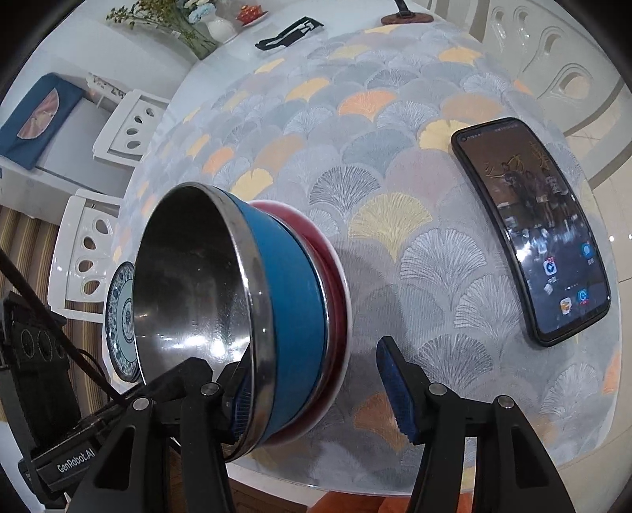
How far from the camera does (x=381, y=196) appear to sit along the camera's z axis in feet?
0.531

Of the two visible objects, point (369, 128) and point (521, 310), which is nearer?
point (521, 310)

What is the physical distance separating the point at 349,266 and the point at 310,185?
80mm

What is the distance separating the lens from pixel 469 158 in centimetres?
13.0

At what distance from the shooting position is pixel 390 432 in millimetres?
130

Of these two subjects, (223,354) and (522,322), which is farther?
(223,354)

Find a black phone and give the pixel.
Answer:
(533, 236)

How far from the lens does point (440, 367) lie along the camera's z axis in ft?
0.410

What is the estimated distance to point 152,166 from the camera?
38.4 cm

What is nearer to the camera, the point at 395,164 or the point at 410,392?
the point at 410,392

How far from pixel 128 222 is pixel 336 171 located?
0.451 m

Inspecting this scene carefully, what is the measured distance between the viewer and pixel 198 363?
0.374ft

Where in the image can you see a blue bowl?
[292,299]

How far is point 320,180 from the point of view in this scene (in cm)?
18.7

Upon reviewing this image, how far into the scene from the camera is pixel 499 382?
0.106 metres

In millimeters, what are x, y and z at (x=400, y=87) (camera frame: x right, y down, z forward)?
(80, -187, 170)

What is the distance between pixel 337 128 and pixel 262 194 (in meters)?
0.093

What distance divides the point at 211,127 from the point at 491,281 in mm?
403

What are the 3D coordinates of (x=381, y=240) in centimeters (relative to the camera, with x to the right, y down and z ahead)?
(4.2, -2.6, 15.6)
